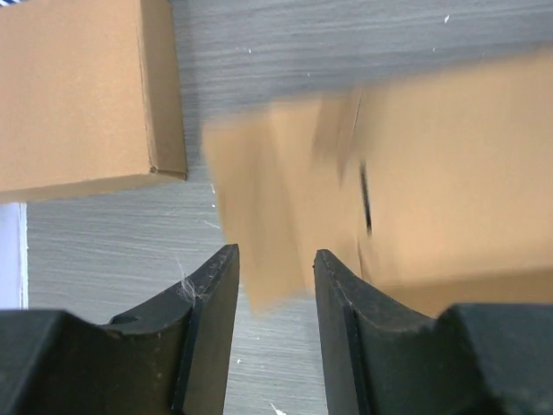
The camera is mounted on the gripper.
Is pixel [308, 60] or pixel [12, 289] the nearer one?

Pixel [308, 60]

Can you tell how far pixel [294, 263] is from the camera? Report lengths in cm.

34.3 centimeters

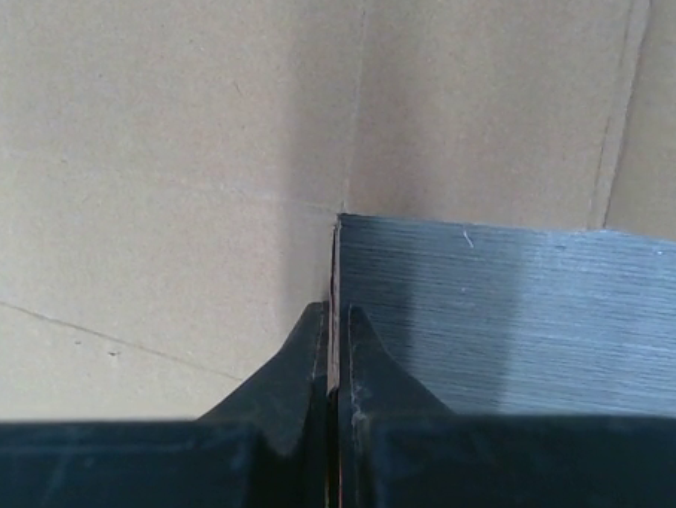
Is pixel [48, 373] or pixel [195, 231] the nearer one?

Pixel [195, 231]

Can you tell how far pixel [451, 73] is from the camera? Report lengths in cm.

14.5 centimeters

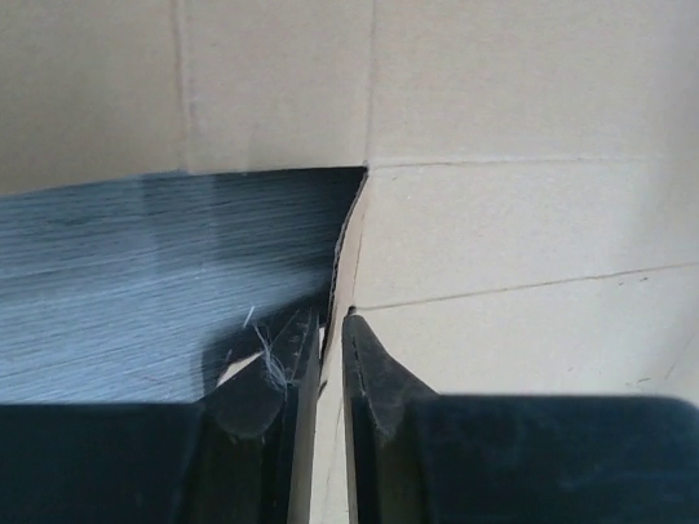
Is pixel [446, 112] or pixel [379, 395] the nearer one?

Pixel [379, 395]

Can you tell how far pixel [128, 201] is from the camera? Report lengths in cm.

15.1 centimeters

